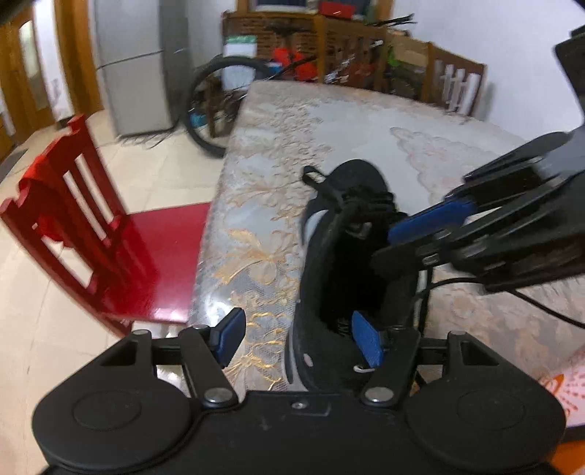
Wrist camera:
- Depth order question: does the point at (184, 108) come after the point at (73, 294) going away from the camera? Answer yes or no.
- yes
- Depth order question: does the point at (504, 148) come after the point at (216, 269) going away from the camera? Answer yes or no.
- yes
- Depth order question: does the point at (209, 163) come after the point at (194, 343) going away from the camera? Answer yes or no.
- yes
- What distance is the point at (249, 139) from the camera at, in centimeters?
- Maybe 45.8 centimetres.
